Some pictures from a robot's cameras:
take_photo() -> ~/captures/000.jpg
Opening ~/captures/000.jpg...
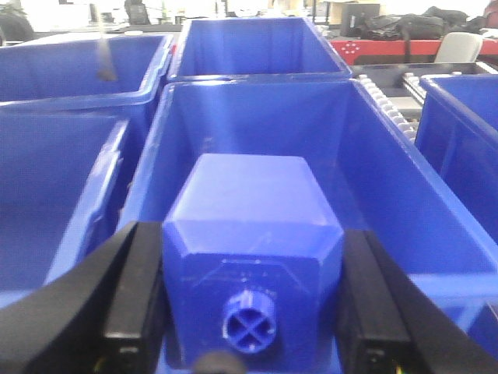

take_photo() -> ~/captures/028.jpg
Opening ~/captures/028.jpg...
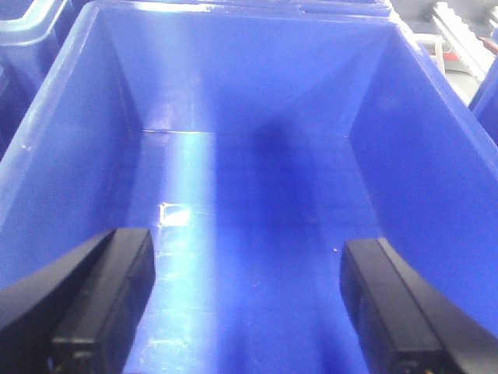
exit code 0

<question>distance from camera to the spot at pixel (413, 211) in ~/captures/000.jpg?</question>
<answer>46.6 cm</answer>
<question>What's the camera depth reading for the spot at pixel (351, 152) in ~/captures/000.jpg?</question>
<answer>68.1 cm</answer>
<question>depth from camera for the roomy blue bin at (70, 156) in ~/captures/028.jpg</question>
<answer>31.1 cm</answer>
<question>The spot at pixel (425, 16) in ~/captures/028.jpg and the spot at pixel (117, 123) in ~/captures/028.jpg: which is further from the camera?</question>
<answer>the spot at pixel (425, 16) in ~/captures/028.jpg</answer>
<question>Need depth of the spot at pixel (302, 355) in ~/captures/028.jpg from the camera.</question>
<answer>33.2 cm</answer>
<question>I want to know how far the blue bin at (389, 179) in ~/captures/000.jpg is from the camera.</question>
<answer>53.2 cm</answer>
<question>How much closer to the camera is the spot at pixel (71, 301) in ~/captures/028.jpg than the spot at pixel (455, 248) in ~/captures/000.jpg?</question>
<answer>30.0 cm</answer>
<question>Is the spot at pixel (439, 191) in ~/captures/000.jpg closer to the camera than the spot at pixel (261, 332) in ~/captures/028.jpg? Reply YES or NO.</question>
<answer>NO</answer>
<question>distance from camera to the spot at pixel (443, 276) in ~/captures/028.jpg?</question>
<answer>32.4 cm</answer>
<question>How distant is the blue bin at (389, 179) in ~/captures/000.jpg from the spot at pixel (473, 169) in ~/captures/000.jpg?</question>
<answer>14.0 cm</answer>
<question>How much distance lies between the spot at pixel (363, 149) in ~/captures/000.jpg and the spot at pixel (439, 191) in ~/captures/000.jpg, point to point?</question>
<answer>21.3 cm</answer>
